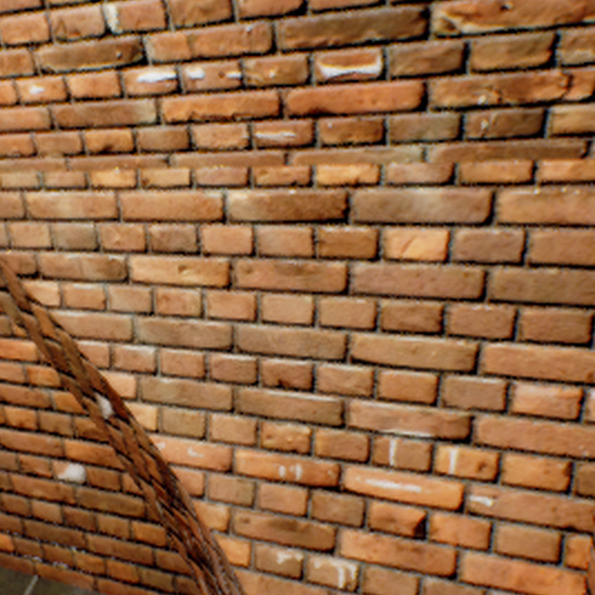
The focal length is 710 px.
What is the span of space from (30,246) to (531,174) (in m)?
1.35

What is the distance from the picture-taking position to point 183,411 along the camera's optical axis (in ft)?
6.85

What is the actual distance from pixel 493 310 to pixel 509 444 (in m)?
0.34

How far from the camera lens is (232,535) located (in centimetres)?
208

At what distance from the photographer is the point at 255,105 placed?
1732 mm

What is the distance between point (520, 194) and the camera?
1703 millimetres

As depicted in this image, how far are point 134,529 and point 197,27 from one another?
6.01ft

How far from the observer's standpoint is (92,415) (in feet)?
7.90

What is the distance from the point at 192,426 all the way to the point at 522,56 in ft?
4.06

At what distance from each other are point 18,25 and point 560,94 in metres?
1.23

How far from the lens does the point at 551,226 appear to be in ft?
5.63

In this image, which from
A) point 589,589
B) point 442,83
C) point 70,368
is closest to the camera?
point 442,83

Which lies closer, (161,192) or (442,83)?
(442,83)

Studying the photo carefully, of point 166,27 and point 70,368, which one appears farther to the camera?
point 70,368

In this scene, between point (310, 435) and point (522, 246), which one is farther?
point (310, 435)

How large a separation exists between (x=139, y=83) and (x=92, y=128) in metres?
0.20

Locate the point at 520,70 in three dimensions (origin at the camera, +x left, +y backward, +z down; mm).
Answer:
(-412, -1580, -437)

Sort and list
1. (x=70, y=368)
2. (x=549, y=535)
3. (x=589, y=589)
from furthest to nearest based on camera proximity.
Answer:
1. (x=70, y=368)
2. (x=549, y=535)
3. (x=589, y=589)

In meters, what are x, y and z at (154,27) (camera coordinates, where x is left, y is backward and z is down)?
(0.34, -1.67, -0.61)

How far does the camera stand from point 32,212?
6.63 ft

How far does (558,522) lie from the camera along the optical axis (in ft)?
6.15

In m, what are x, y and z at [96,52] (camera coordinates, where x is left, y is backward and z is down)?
(0.50, -1.73, -0.59)

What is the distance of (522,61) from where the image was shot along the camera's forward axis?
157 centimetres
